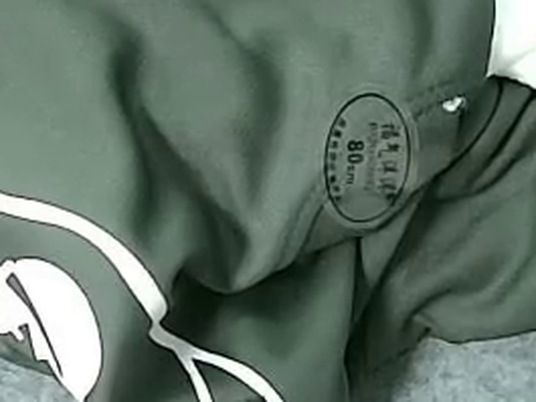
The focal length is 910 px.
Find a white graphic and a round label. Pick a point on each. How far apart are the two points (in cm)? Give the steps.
White graphic: pixel (43, 306), depth ~ 22.4 cm
Round label: pixel (367, 164), depth ~ 22.5 cm
Gap in the image plane ~ 8.7 cm
Depth gap = 22.5 - 22.4 = 0.1 cm
Total distance = sqrt(gap in the image plane**2 + depth gap**2) = sqrt(8.7**2 + 0.1**2) = 8.7 cm
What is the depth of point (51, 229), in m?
0.21
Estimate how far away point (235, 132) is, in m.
0.22
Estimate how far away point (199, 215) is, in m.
0.23
